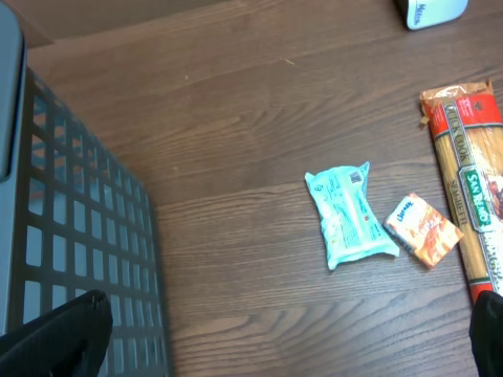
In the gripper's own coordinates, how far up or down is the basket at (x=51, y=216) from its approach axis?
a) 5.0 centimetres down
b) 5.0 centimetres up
a
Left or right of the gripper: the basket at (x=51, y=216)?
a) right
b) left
b
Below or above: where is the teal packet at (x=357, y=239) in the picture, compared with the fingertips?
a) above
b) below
a
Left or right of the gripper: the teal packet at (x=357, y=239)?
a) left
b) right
b
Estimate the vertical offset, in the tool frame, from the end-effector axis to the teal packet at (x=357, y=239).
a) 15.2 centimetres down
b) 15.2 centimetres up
a
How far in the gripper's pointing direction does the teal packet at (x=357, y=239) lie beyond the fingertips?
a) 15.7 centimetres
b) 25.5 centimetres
b
